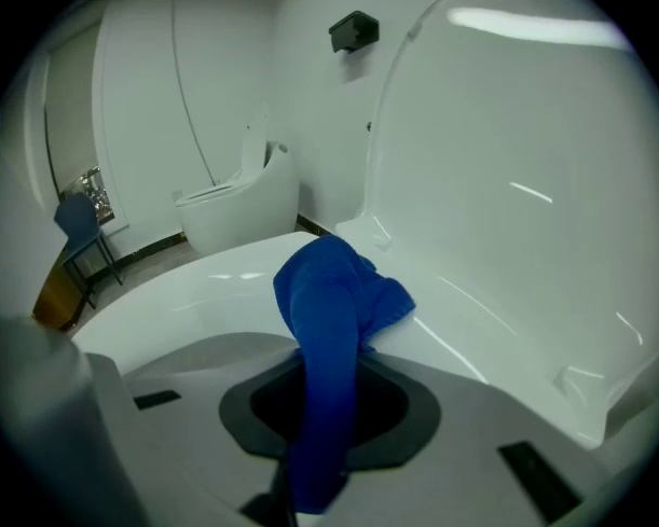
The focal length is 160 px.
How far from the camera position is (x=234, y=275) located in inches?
5.62

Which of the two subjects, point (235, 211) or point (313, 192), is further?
point (313, 192)

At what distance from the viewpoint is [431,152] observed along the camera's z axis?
13.2cm

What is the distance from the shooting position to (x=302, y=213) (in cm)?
128.6

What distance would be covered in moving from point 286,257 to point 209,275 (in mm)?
80

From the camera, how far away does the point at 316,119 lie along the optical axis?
2.372 feet

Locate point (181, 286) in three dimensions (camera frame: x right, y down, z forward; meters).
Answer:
(-0.148, 0.021, 0.129)

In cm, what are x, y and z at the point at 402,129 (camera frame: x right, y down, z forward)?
(8.3, -15.5, 14.8)

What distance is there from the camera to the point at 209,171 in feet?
3.56

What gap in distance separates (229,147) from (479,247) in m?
1.64

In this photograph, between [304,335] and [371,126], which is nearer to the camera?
[304,335]

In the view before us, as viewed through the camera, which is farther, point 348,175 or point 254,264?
point 348,175

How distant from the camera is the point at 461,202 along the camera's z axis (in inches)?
4.83

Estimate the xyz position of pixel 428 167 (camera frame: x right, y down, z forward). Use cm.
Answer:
(10.2, -10.1, 13.9)

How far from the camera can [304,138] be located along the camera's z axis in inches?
34.80

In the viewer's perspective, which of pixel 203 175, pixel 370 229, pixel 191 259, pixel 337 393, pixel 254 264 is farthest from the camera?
pixel 203 175

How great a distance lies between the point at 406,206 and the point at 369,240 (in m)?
0.06

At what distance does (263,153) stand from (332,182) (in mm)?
374

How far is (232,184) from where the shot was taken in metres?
0.71

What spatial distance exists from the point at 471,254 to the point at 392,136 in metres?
0.16

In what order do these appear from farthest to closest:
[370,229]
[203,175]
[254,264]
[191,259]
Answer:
1. [203,175]
2. [191,259]
3. [370,229]
4. [254,264]

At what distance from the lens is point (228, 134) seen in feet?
3.26

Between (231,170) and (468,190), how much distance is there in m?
1.60
